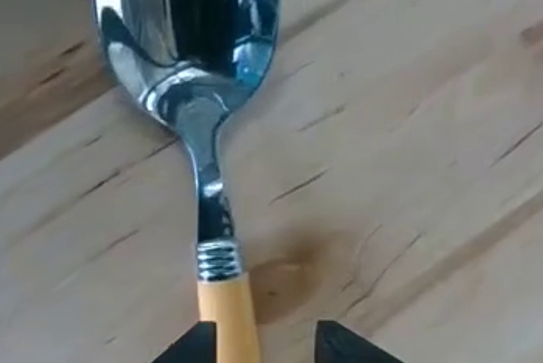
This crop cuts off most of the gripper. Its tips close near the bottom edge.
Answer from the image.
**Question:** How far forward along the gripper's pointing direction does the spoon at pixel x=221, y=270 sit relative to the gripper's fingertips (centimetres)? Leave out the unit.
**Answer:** 2

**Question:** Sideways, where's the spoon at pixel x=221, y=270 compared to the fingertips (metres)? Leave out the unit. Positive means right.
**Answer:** -0.01

